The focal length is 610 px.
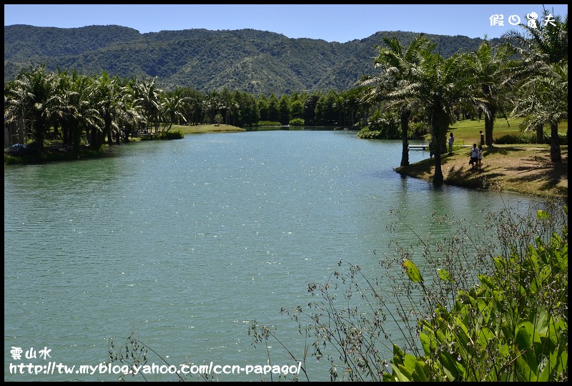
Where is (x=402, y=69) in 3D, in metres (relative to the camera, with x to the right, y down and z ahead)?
(7.03, -7.47, 36.81)

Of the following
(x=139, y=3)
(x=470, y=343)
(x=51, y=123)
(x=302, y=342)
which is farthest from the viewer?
(x=51, y=123)

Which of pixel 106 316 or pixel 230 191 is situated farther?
pixel 230 191

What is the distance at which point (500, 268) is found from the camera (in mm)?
9633

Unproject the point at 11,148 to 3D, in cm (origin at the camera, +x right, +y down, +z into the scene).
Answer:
(-2572, -418, 5691)

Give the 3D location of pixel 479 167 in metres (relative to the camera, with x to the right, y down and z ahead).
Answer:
(10.97, -1.44, 34.50)

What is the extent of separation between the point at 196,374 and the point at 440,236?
1238 centimetres

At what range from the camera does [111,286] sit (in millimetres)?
15203

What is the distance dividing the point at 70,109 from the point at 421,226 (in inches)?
1769

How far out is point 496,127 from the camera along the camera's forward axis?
64.3 metres

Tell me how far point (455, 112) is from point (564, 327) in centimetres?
3078

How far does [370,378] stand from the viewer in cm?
952

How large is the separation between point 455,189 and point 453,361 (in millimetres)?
27165

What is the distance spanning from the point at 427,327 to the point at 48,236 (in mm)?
17537

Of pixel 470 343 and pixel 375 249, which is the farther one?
pixel 375 249

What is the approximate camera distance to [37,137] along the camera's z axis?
56.0 metres

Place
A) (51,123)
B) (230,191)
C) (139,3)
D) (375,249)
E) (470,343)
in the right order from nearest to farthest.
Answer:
(139,3) < (470,343) < (375,249) < (230,191) < (51,123)

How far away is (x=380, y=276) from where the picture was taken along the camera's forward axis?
1507cm

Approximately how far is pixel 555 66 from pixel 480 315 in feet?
82.2

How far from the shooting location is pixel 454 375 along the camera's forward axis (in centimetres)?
602

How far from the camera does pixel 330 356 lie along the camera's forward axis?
10469mm

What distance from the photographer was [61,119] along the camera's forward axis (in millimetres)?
59500

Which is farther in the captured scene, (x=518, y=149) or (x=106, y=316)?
(x=518, y=149)
